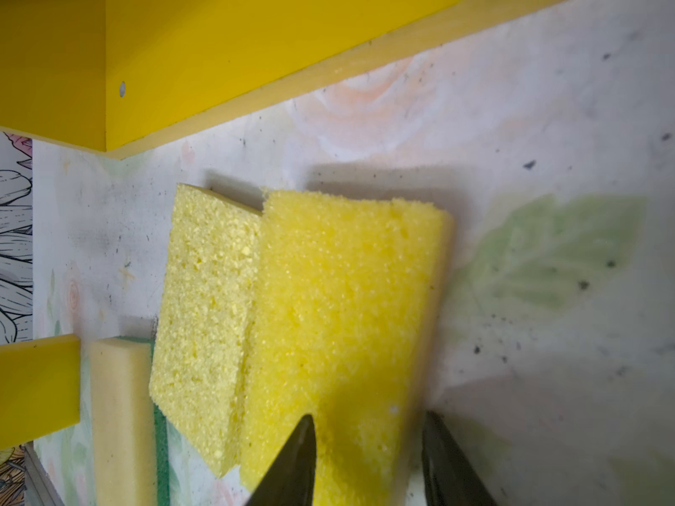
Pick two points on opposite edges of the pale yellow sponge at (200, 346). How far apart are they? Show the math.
Actual size ≈ 12.2 cm
Endpoints: (191, 444), (216, 195)
Apparent size = sqrt((216 - 191)^2 + (444 - 195)^2) = 250 px
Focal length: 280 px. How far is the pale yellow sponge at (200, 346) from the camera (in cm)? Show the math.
Distance = focal length * actual size / apparent size = 280 * 12.2 / 250 = 13.7 cm
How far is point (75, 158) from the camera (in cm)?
28.4
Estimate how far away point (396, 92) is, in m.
0.101
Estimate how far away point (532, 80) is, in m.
0.080
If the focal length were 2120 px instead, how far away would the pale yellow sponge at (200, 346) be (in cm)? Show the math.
Distance = focal length * actual size / apparent size = 2120 * 12.2 / 250 = 103.5 cm
